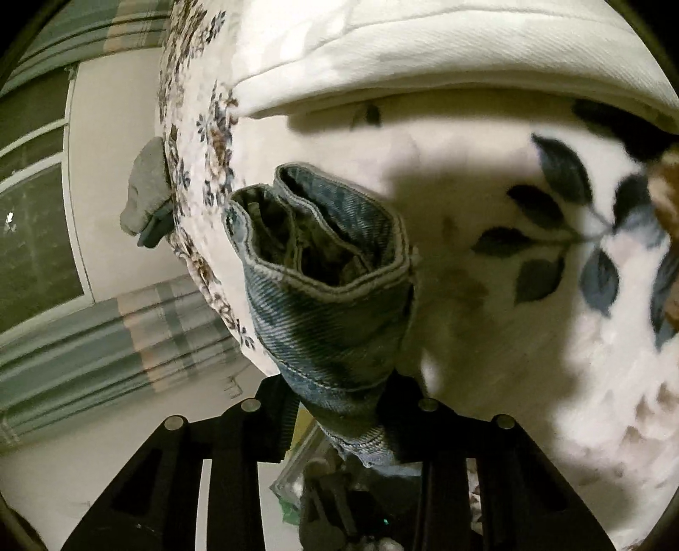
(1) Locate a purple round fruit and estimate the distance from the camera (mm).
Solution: This image doesn't seem to have a purple round fruit in it.
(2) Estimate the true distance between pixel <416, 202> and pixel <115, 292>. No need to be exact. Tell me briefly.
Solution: Straight-line distance, pixel <416, 202> to pixel <115, 292>: 1744 mm.
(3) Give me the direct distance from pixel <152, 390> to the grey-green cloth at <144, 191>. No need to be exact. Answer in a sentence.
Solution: The distance separating pixel <152, 390> and the grey-green cloth at <144, 191> is roughly 1405 mm.
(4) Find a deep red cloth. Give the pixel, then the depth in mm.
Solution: There isn't a deep red cloth in this view.
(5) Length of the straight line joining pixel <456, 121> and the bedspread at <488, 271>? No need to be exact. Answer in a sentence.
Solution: The distance of pixel <456, 121> from the bedspread at <488, 271> is about 62 mm.
